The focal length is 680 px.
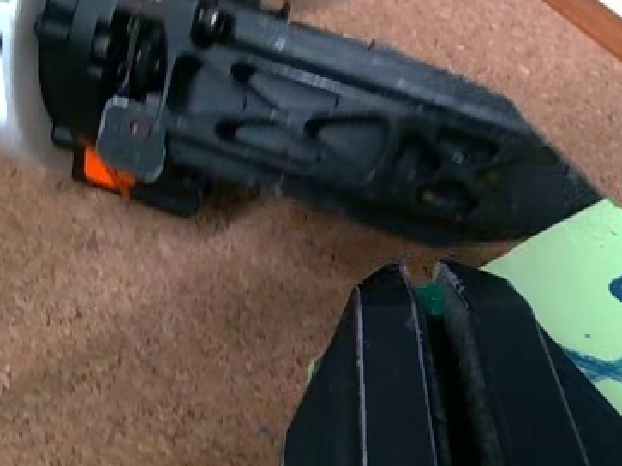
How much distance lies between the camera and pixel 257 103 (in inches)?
4.81

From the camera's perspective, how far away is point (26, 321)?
0.153 meters

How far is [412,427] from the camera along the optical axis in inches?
2.39

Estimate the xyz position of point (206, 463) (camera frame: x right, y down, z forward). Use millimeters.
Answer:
(-21, 47, 135)

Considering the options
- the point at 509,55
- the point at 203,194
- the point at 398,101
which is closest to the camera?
the point at 398,101

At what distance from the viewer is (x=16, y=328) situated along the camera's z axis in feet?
0.496

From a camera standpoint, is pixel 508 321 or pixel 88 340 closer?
pixel 508 321

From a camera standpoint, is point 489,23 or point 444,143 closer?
point 444,143

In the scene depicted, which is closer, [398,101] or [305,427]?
[305,427]

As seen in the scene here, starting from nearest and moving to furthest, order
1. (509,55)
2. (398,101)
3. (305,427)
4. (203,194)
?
(305,427), (398,101), (203,194), (509,55)

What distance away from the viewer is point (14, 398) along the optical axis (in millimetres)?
141

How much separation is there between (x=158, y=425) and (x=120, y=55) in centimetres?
7.4

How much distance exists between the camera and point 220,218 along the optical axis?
0.176 m

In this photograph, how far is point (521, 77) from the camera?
22.7 cm

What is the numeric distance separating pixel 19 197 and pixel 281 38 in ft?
0.301

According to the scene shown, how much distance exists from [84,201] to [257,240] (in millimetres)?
46

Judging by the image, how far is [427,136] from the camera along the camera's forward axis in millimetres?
123

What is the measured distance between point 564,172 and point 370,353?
0.082 meters

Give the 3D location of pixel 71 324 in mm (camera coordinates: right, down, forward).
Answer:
(-54, 21, 153)

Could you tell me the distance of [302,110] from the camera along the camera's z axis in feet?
0.399

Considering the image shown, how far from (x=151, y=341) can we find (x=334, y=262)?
4.9cm

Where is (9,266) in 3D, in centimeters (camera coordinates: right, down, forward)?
(-7.1, 0.8, 16.1)

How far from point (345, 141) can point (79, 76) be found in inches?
1.93
